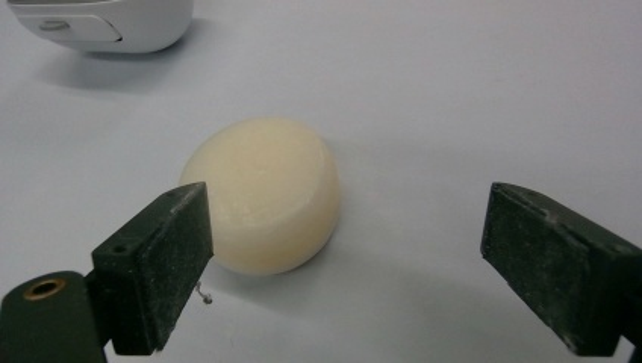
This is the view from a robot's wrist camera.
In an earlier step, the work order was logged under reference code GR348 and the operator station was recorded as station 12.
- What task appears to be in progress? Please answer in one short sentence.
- The gripper appears to be approaching a rounded, cream-coloured object in order to grasp it.
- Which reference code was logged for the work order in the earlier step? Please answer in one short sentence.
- The work order was logged under reference code GR348.
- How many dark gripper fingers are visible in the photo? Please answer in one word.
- Two.
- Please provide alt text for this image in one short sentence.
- A rounded, cream-coloured object rests on a plain white surface between two dark gripper jaws.
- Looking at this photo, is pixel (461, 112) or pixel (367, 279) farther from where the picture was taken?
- pixel (461, 112)
